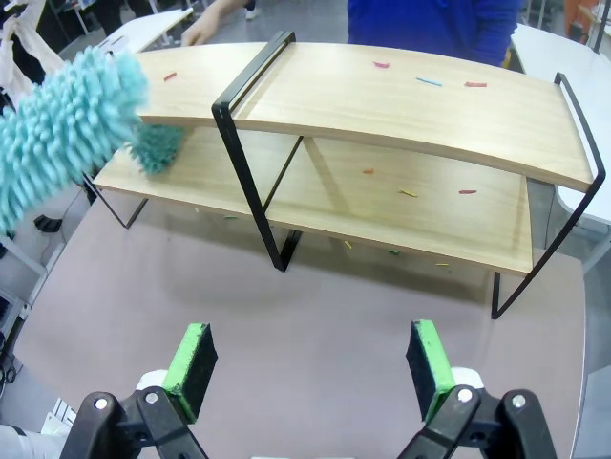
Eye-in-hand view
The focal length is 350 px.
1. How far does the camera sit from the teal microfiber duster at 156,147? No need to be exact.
about 22 in
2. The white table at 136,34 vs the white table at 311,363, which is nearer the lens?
the white table at 311,363
